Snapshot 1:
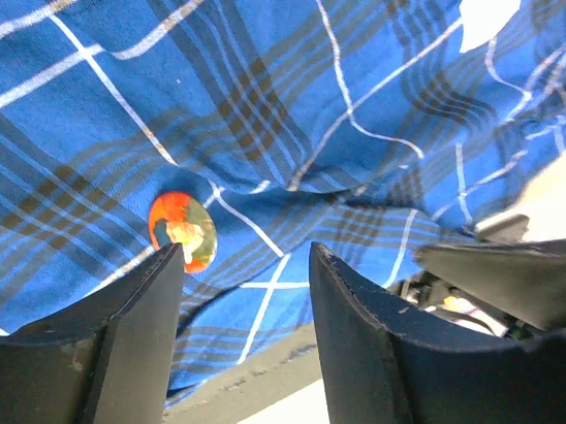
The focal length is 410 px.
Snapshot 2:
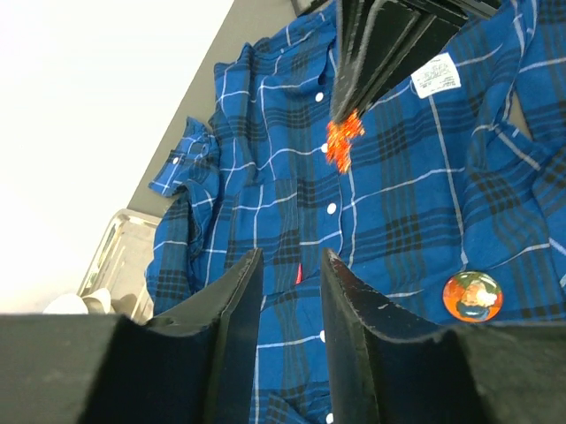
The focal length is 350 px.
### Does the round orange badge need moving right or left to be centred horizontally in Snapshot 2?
Left.

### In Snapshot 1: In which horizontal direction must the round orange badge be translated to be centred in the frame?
Right.

